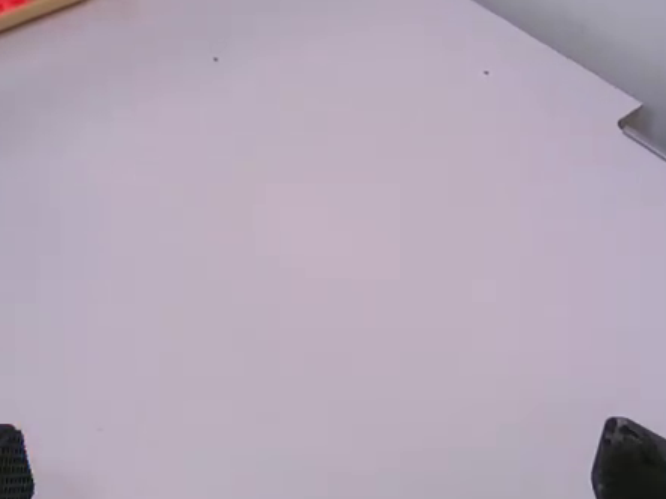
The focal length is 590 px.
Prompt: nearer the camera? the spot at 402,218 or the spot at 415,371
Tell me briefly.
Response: The spot at 415,371 sits closer.

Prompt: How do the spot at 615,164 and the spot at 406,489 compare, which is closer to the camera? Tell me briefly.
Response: Looks like the spot at 406,489.

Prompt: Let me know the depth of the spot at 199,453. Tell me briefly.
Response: Looks like 23.5 cm.

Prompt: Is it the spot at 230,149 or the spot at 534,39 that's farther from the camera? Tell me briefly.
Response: The spot at 534,39 is the more distant one.

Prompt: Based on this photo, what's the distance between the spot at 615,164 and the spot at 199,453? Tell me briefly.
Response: Roughly 26.2 cm in a straight line.

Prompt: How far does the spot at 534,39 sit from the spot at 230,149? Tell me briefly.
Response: Around 21.8 cm, point to point.

